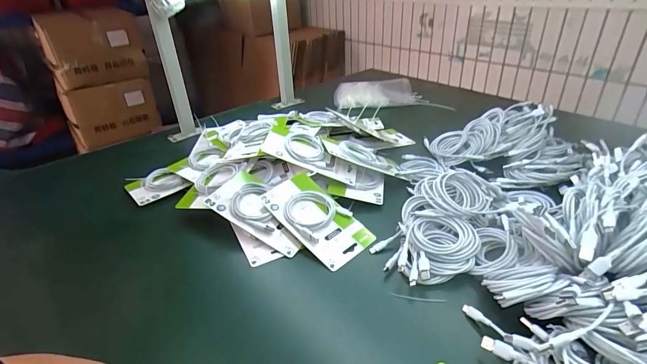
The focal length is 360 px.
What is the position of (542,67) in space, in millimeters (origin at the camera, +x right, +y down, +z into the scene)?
(758, -396, 1260)

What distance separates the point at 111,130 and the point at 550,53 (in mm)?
1977

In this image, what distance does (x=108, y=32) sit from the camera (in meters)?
1.73

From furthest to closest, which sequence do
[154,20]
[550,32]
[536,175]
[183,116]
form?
[550,32], [183,116], [154,20], [536,175]

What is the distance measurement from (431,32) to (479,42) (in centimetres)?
22.2

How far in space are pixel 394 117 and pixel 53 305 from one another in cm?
84.4

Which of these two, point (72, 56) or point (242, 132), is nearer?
point (242, 132)

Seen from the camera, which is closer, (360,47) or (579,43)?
(579,43)

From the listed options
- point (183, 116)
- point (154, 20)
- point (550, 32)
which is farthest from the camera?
point (550, 32)

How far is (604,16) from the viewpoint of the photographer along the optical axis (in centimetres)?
102.8

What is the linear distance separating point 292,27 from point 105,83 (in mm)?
1041

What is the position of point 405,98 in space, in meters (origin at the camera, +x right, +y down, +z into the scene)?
(0.234, -0.239, 1.042)

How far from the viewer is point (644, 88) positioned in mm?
1085

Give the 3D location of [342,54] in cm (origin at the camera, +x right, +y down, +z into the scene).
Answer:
(10.7, -70.4, 201.6)

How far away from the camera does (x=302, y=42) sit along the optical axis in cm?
191.2

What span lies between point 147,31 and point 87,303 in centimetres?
198.9

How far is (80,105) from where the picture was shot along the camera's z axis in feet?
5.75

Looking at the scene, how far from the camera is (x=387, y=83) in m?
1.07

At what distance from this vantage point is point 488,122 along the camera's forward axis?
0.73 metres

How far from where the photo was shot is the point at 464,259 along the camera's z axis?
0.49 m

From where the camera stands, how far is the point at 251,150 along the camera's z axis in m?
0.69

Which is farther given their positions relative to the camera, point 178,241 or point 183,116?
point 183,116

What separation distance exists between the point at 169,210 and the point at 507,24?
1.23 meters
